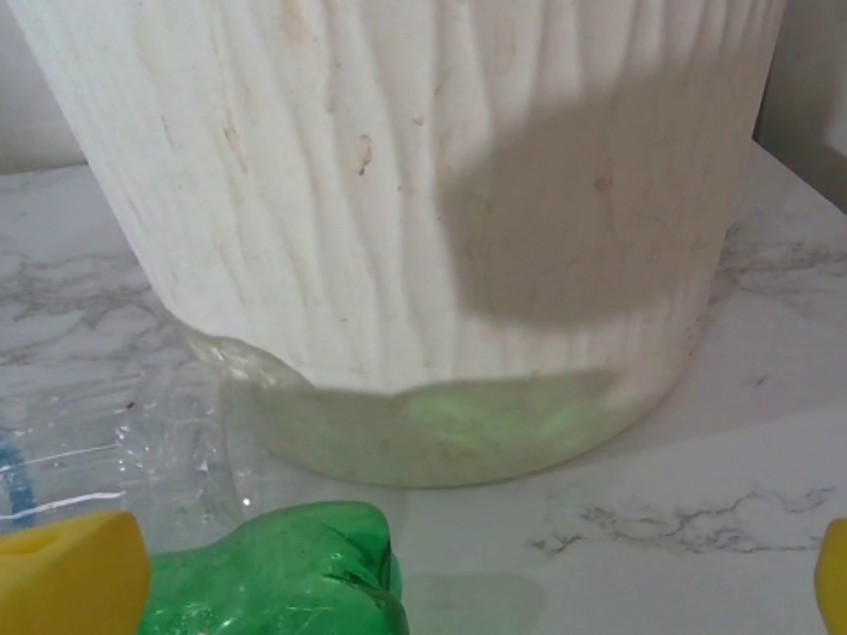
left or right from the fingertips to the green bottle near (269, 606): left
the green bottle near (269, 606) forward distance from tips along the tool axis: 2 centimeters
vertical aim offset for the green bottle near (269, 606), gripper frame: down by 4 centimeters
